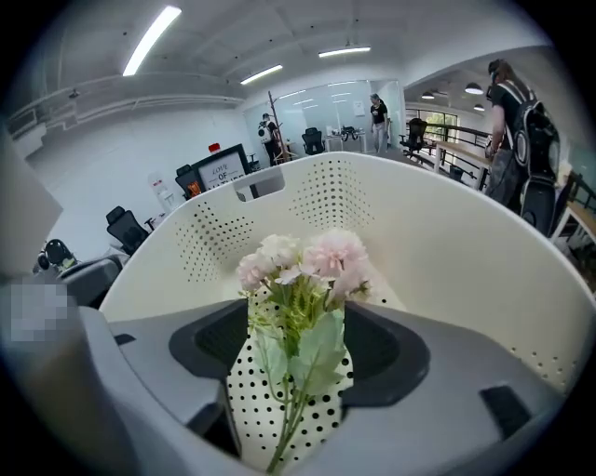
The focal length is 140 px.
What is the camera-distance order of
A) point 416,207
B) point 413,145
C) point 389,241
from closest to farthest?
point 416,207
point 389,241
point 413,145

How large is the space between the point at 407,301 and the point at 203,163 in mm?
493

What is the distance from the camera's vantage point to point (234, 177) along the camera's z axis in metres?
0.345

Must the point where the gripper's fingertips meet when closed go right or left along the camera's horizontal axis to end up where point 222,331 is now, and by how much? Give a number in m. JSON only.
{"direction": "left", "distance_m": 0.029}

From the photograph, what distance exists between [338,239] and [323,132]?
186.25 inches

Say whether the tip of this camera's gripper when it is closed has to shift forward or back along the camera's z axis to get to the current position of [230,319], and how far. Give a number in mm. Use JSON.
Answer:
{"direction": "back", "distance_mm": 42}

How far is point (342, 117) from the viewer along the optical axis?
10.954 ft

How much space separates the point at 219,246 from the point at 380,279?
9.79 inches

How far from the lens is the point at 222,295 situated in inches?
7.92

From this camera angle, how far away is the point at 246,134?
4534mm

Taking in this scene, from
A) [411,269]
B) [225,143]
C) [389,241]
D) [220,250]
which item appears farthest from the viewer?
[225,143]

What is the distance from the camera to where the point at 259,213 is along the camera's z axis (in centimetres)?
21.4

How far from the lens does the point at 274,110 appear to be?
1762mm

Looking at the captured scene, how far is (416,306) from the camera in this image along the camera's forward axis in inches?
4.27

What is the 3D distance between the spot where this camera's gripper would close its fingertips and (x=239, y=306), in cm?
4.2

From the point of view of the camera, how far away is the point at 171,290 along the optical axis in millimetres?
116

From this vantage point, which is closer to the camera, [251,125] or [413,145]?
[413,145]

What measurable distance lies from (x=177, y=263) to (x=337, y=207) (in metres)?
0.241

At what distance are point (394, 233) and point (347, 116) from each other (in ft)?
16.085

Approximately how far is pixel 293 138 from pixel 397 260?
505.1cm

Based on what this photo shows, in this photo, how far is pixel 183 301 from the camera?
126mm

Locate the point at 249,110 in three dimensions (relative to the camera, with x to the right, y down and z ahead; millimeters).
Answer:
(-1610, -4397, 3885)

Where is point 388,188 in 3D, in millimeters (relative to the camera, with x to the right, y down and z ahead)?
(88, -44, 115)

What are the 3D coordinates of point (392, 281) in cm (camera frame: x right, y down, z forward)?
(11.7, 5.6, 14.5)

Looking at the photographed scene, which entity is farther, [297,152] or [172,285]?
[297,152]

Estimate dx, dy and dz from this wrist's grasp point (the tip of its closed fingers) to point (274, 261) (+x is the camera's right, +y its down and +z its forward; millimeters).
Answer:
(-12, -28, 20)

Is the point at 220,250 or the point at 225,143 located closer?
the point at 220,250
